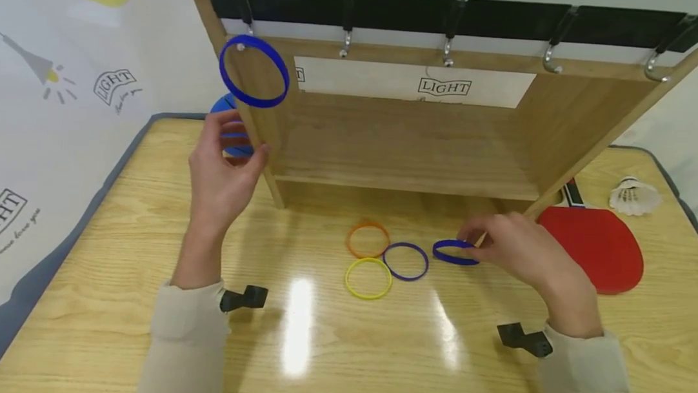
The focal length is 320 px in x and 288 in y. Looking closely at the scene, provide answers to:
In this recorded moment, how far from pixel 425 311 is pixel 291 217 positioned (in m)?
0.26

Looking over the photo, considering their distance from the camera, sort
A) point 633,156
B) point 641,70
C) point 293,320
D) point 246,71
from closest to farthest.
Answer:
point 641,70 → point 246,71 → point 293,320 → point 633,156

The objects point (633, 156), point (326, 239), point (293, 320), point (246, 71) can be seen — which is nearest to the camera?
point (246, 71)

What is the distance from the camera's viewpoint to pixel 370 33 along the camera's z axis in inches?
10.64

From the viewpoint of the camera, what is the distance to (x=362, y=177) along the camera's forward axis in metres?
0.45

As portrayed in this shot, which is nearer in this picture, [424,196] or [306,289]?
[306,289]

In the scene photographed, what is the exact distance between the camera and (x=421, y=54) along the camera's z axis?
271 millimetres

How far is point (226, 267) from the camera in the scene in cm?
48.2

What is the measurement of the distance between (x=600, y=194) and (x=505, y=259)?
1.104 ft

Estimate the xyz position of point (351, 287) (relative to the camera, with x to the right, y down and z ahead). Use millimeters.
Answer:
(4, 146, 465)

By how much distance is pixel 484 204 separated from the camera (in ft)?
1.81

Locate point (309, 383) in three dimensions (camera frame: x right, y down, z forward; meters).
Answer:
(-0.048, 0.255, 0.399)

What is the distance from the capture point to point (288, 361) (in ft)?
1.35

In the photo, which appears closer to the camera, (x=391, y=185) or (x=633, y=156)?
(x=391, y=185)

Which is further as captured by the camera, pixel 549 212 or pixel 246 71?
pixel 549 212

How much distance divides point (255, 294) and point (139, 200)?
1.051 ft

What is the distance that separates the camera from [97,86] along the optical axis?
1.732ft

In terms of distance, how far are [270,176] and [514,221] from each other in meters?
0.32

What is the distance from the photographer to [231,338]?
0.43m

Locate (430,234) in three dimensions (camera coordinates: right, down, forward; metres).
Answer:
(0.131, 0.069, 0.515)

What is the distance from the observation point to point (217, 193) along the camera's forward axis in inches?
13.18

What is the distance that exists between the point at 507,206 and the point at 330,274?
0.33m

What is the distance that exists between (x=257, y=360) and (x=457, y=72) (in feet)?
1.86
